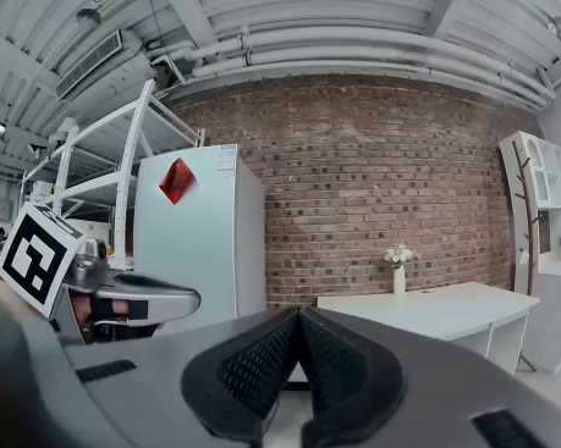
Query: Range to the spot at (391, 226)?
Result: ~46.5 inches
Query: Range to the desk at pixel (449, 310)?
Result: ~27.2 inches
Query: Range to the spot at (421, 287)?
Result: ~43.4 inches
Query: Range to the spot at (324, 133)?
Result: ~52.5 inches
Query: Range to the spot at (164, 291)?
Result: ~6.6 inches
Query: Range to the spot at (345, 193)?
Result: ~49.6 inches
